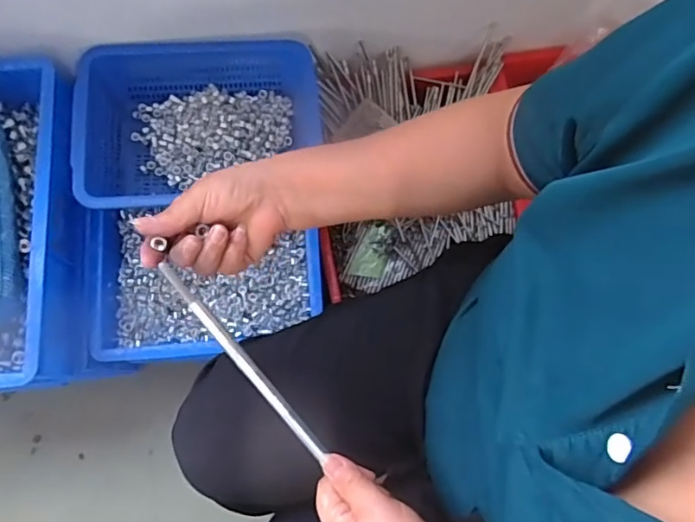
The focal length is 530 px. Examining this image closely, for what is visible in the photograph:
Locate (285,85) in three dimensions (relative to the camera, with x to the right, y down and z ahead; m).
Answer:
(-0.091, -0.258, 0.789)

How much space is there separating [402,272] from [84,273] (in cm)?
44.5

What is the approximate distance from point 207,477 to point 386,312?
0.731 feet

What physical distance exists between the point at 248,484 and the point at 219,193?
263mm

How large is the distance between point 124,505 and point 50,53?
677 mm

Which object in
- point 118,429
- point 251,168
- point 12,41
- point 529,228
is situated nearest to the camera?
point 529,228

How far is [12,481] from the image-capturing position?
0.843m

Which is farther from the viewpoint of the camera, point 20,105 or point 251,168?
point 20,105

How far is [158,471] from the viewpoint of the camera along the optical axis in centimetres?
86.5

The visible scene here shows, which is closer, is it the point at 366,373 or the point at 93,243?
the point at 366,373

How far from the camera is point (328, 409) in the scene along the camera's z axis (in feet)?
1.677

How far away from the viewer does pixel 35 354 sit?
595 mm

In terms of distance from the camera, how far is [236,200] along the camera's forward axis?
438 millimetres

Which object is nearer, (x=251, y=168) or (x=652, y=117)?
(x=652, y=117)

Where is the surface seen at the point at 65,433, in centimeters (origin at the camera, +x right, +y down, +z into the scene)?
(-46.8, 28.6, 88.7)

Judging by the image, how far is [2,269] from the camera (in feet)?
2.101

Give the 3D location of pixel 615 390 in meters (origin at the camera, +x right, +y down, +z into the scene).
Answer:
(0.112, 0.054, 0.223)

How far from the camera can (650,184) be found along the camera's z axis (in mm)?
215

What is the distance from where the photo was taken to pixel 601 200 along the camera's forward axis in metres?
0.235

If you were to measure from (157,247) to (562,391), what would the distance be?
0.325 meters

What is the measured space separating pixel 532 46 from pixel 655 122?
0.721 metres

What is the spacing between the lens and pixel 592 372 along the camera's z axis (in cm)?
23.4

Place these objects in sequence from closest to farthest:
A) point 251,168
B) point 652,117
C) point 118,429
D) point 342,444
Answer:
point 652,117 → point 251,168 → point 342,444 → point 118,429
